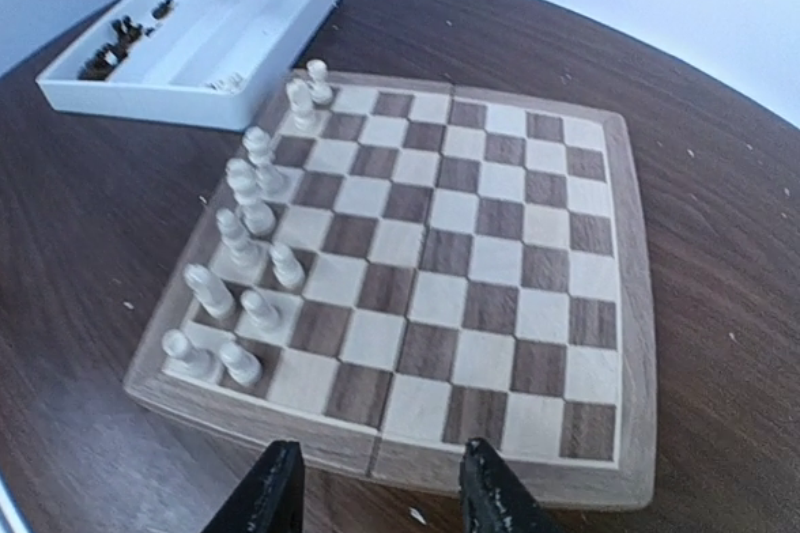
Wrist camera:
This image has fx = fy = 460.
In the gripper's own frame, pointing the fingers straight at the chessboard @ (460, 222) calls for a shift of 52 mm right and 28 mm down.
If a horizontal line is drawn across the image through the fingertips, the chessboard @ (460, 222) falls above it.
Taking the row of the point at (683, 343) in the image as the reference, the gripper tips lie below it.
